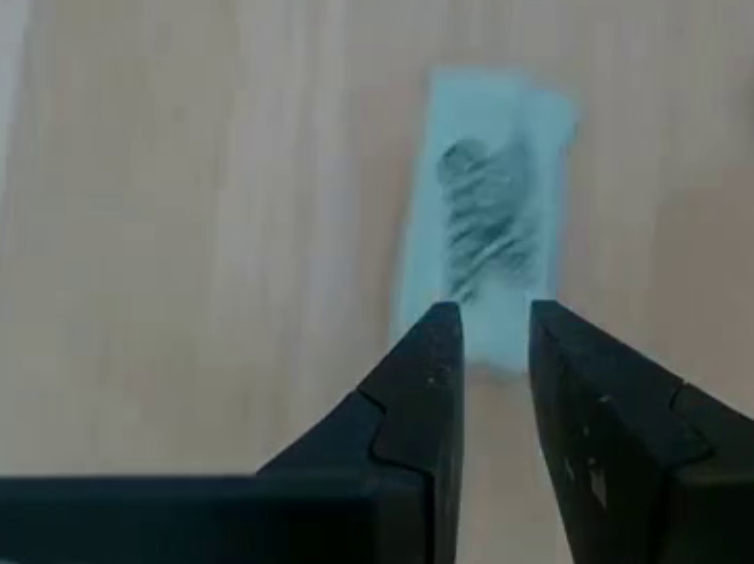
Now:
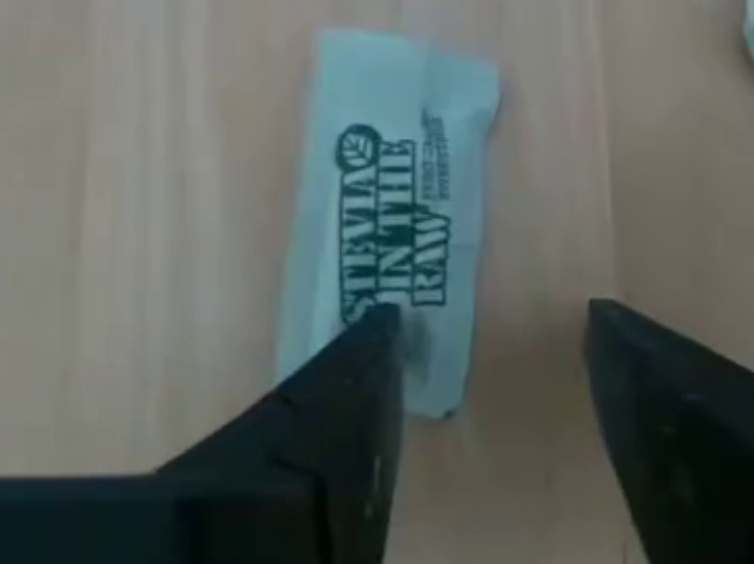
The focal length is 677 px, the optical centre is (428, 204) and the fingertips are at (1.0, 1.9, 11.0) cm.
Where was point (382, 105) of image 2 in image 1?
[484, 126]
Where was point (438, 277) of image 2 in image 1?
[520, 269]
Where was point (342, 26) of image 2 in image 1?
[453, 62]
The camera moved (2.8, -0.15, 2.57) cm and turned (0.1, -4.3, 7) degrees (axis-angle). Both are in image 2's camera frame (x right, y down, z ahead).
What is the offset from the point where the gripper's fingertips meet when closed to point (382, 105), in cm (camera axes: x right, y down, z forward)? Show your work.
Same point in image 1: (484, 126)
Lens distortion: small
With the camera's turn undone = (484, 126) rotated by (-0.1, 4.3, -7) degrees = (525, 117)
Disparity in x = 525 - 382 = 143 px
Pixels from centre = 525 - 428 = 97 px
Depth = (focal length * move right - pixels from centre * move ahead) / disparity = (677 * 2.8 - 97 * 2.57) / 143 = (1895.6 - 249.29) / 143 = 1646.31 / 143 = 11.5 cm
Right of the camera = (x - centre x) * depth / focal length = (382 - 428) * 11.5 / 677 = -0.8 cm
Down from the camera = (y - centre y) * depth / focal length = (105 - 204) * 11.5 / 677 = -1.7 cm
Offset = (right, down, depth) - fingertips = (-0.8, -1.7, 11.5) - (1.0, 1.9, 11.0) = (-1.8, -3.6, 0.5) cm
Between the fingers? no
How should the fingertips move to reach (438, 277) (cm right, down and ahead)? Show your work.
Same point in image 1: (520, 269)
Lens distortion: small
With the camera's turn undone = (520, 269) rotated by (-0.1, 4.3, -7) degrees = (580, 256)
Disparity in x = 580 - 438 = 142 px
Pixels from centre = 580 - 428 = 152 px
Depth = (focal length * move right - pixels from centre * move ahead) / disparity = (677 * 2.8 - 152 * 2.57) / 142 = (1895.6 - 390.64) / 142 = 1504.96 / 142 = 10.6 cm
Right of the camera = (x - centre x) * depth / focal length = (438 - 428) * 10.6 / 677 = 0.2 cm
Down from the camera = (y - centre y) * depth / focal length = (277 - 204) * 10.6 / 677 = 1.1 cm
Offset = (right, down, depth) - fingertips = (0.2, 1.1, 10.6) - (1.0, 1.9, 11.0) = (-0.8, -0.8, -0.4) cm
Between the fingers? yes
